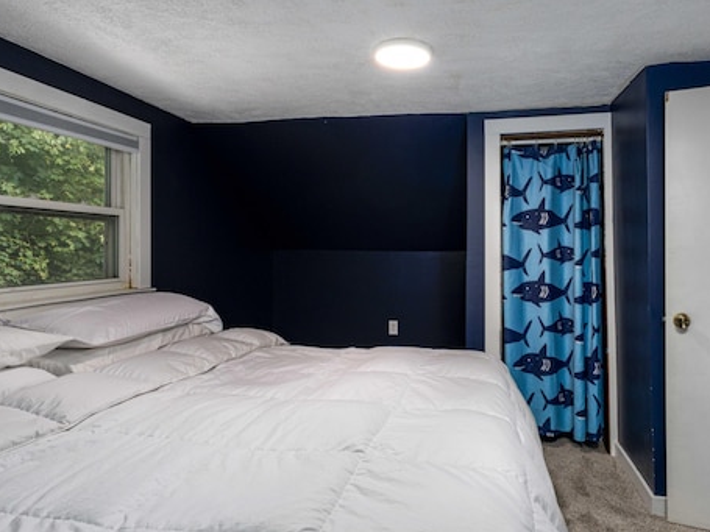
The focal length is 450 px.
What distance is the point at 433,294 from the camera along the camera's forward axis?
4.08 metres

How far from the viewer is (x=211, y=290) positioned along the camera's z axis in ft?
11.8

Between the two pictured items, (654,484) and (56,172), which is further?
(56,172)

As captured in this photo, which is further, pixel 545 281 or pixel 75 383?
pixel 545 281

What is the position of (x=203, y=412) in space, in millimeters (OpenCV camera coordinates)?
(-464, 457, 1462)

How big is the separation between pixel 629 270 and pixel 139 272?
290 centimetres

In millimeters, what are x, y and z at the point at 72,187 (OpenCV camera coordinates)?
(-1527, -430, 2599)

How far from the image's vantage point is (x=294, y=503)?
3.13 ft

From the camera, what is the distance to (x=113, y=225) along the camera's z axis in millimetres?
2861

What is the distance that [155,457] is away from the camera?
118 centimetres

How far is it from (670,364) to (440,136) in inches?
77.8

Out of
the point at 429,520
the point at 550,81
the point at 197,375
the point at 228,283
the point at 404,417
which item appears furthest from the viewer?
the point at 228,283

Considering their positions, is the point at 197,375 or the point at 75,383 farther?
the point at 197,375

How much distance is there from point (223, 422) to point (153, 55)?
1.76 meters

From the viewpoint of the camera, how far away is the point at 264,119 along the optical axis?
325 centimetres

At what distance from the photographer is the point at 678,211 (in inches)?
78.1

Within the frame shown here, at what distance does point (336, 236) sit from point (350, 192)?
585mm

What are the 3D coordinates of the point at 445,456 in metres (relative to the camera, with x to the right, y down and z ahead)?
(0.23, 0.48, 1.14)

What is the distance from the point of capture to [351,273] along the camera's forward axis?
4303 mm

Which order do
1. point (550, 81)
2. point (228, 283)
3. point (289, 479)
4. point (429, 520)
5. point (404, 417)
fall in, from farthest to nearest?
point (228, 283) → point (550, 81) → point (404, 417) → point (289, 479) → point (429, 520)

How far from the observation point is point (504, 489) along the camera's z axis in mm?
1008

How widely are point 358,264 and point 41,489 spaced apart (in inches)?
131

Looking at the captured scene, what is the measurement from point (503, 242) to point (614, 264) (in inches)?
27.3
